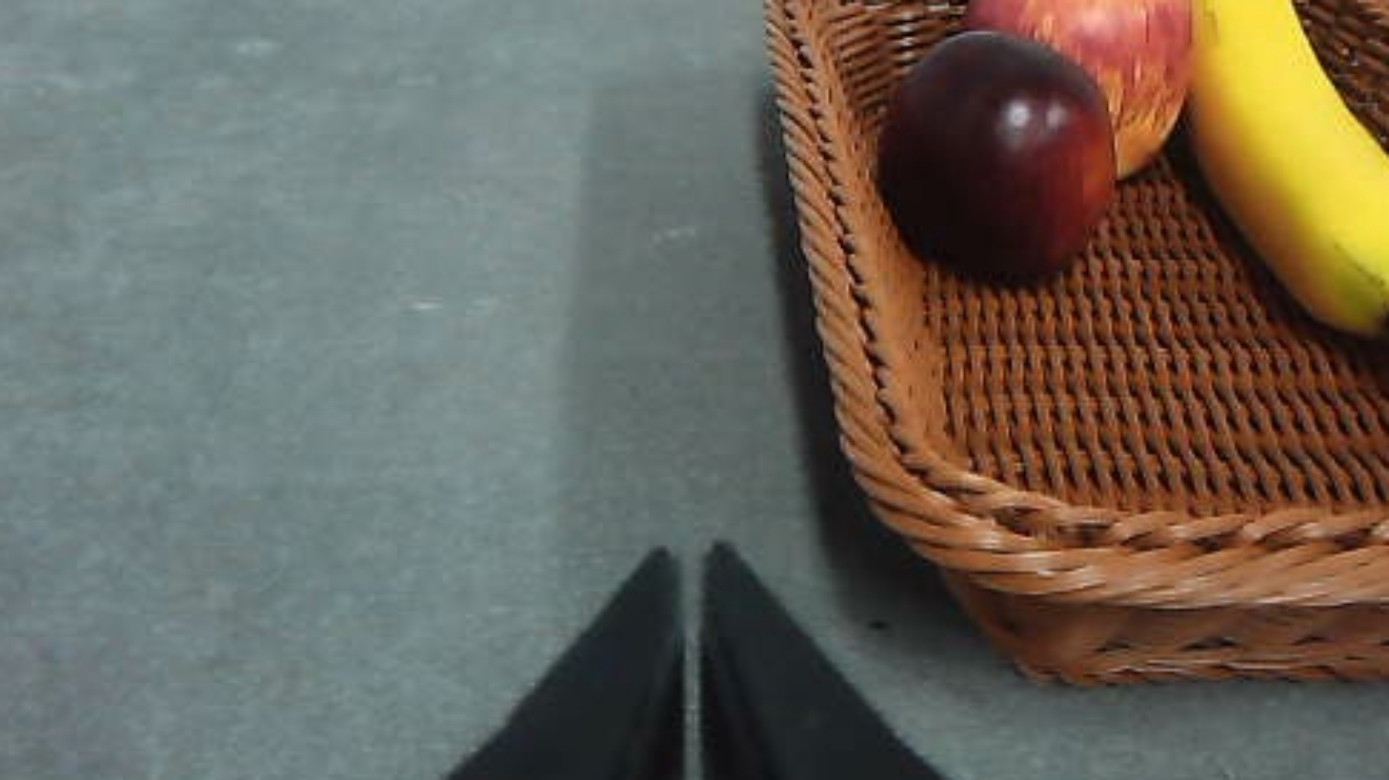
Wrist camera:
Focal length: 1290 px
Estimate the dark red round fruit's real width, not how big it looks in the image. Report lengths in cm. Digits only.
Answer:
6.2
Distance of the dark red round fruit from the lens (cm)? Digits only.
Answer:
33.1
